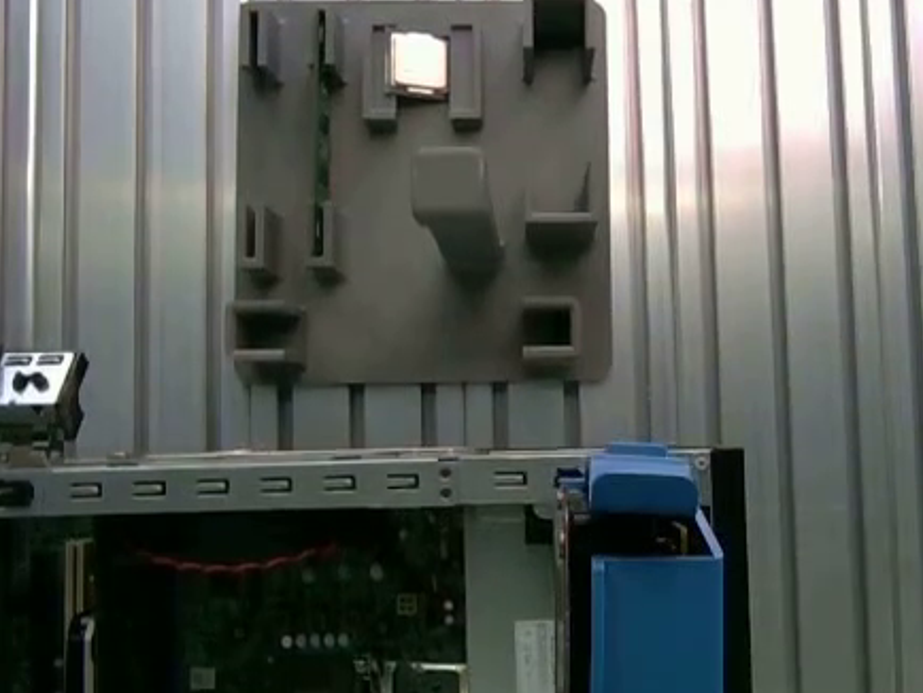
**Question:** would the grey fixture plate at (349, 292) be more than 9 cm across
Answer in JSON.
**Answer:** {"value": true}

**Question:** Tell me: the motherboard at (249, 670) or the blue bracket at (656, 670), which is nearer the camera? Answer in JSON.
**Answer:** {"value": "blue bracket"}

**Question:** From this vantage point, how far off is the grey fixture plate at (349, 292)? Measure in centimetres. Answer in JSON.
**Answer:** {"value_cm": 45.8}

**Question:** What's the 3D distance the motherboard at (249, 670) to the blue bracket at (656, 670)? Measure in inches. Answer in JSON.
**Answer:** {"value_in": 14.8}

